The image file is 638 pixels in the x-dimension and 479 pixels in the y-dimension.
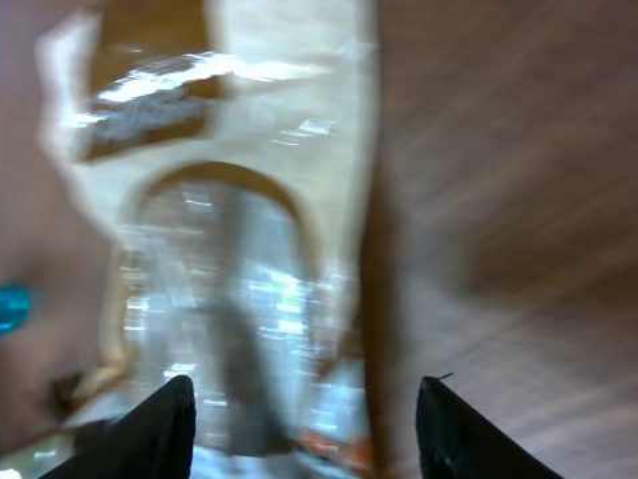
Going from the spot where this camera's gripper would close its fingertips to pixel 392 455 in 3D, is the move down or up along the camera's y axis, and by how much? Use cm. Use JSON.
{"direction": "down", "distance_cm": 3.6}

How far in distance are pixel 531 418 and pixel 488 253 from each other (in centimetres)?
4.5

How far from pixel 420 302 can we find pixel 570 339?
3.8 centimetres

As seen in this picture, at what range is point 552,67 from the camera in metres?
0.094

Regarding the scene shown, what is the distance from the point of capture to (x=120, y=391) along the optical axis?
184 mm

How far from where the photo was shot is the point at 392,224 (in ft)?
0.409

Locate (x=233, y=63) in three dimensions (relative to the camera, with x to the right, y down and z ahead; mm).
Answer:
(-28, -58, 141)

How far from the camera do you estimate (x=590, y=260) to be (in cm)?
9.8

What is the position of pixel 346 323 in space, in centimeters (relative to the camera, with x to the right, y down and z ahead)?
(0.8, 2.6, 13.5)

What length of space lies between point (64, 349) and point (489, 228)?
293mm

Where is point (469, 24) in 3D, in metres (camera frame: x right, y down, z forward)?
(0.036, -0.051, 0.102)

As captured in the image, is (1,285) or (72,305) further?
(1,285)

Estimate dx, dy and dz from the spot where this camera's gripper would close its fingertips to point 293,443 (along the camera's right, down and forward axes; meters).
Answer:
(-0.005, 0.033, 0.047)

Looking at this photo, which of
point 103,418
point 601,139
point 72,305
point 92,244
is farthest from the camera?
point 72,305

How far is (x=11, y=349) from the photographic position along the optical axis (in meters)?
0.359

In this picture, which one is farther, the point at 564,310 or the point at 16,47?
the point at 16,47

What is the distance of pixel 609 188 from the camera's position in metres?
0.093

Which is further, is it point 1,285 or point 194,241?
point 1,285

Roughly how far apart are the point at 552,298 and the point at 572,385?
2.2 centimetres

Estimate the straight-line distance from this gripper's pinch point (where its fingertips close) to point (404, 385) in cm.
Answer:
5.0

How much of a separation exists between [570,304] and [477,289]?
0.070 feet

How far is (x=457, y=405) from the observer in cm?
7.8

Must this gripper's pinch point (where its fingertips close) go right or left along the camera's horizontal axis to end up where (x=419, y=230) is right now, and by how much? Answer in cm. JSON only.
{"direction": "right", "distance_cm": 3.1}

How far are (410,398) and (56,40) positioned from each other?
0.764ft

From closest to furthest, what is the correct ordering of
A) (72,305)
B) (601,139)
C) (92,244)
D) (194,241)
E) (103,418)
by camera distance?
1. (601,139)
2. (194,241)
3. (103,418)
4. (92,244)
5. (72,305)

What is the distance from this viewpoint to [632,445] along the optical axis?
3.98 inches

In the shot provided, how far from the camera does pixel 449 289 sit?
119 mm
